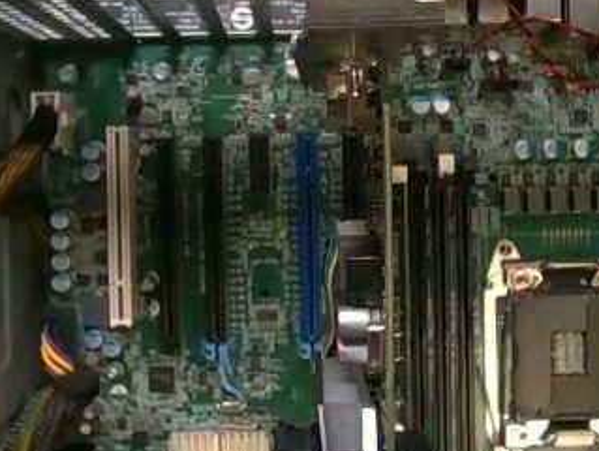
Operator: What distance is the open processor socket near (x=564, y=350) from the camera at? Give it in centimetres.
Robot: 33.6 centimetres.
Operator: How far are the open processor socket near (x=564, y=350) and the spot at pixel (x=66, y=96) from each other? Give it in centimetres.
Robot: 24.6 centimetres.
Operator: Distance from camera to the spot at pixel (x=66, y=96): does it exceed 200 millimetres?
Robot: Yes.
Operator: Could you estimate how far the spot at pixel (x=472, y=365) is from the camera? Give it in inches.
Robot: 13.2 inches.
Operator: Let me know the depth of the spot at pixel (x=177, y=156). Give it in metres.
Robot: 0.325 metres.
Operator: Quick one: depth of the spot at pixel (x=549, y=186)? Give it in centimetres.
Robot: 33.1 centimetres.
